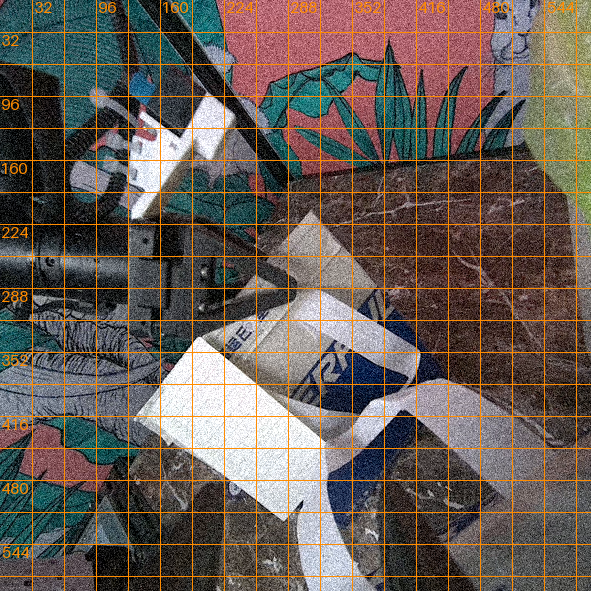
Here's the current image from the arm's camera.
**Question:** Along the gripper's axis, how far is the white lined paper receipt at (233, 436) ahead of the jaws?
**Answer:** Approx. 119 mm.

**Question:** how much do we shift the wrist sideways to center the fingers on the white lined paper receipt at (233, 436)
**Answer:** Left: 49 mm.

